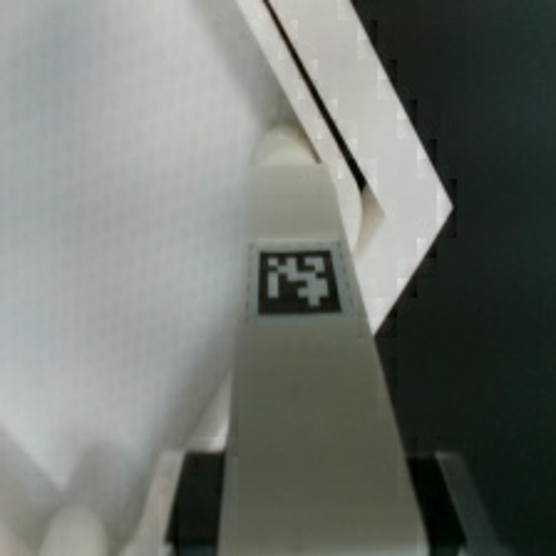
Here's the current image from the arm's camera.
Please report the distance between the lens and the point at (28, 353).
A) 194 mm
B) 281 mm
=> A
In this picture, how far from the camera is the point at (100, 174)?
A) 176 mm
B) 355 mm
=> A
Report the depth difference of the point at (420, 304) with respect to the point at (8, 75).
A) 90 mm
B) 56 mm
C) 145 mm
D) 35 mm
=> D
Find the distance between the point at (105, 50) and the camera.
A) 165 mm
B) 75 mm
=> A
How far away does the point at (313, 130) sit from the point where this was shot?
A) 150 mm
B) 76 mm
=> A
From the camera, how far is the point at (358, 28)?
A) 141 mm
B) 68 mm
C) 33 mm
=> A
